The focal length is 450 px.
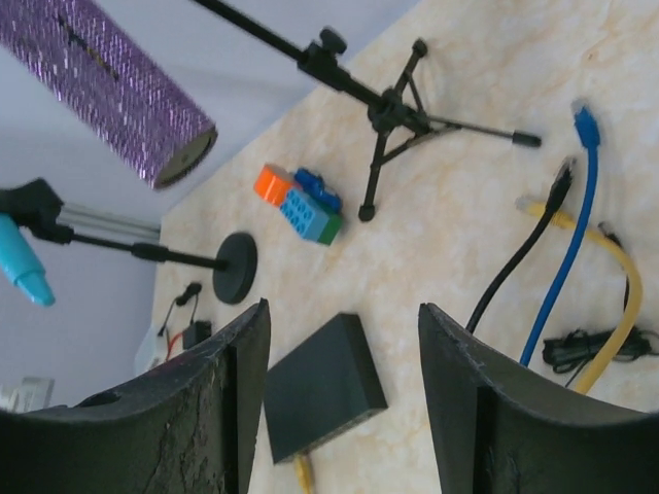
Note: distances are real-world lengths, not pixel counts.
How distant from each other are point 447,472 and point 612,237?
0.24 m

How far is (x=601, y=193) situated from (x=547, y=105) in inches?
3.52

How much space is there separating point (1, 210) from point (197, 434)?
0.53 meters

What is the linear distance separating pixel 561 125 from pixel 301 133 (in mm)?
368

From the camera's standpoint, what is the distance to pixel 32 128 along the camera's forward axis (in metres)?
0.71

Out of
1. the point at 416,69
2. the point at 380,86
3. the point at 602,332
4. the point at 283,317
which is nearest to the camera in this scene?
the point at 602,332

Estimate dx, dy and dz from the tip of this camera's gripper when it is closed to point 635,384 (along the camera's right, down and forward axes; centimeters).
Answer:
(18.1, 6.2, 10.8)

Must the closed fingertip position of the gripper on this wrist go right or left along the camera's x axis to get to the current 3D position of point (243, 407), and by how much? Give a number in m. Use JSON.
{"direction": "left", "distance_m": 0.026}

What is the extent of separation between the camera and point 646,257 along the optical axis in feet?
0.87

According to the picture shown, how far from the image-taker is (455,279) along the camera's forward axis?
1.227 feet

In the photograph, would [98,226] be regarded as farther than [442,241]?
Yes

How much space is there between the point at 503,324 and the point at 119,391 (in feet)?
1.00

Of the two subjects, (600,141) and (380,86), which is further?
(380,86)

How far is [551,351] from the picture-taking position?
282mm

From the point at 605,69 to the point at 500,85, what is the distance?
0.284 ft

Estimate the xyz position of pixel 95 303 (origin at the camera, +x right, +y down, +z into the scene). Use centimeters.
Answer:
(-47.2, 11.4, 92.4)

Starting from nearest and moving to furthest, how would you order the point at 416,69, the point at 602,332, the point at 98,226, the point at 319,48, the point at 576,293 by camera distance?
the point at 602,332 < the point at 576,293 < the point at 319,48 < the point at 416,69 < the point at 98,226

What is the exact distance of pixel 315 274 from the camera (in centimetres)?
52.6

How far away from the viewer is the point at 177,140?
18.0 cm

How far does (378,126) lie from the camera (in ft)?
1.27

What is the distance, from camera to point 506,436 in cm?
6.5

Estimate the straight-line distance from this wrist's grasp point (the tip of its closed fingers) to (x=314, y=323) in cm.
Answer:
36.7

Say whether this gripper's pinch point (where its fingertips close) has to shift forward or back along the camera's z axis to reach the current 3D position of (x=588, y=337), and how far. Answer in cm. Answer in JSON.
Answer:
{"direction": "forward", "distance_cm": 12.1}

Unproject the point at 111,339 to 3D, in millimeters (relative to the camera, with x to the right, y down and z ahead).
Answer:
(-440, 187, 923)

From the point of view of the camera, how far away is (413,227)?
0.42 meters

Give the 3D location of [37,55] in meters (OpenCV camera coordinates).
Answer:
(-0.113, -0.075, 0.179)

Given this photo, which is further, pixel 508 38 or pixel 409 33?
pixel 409 33
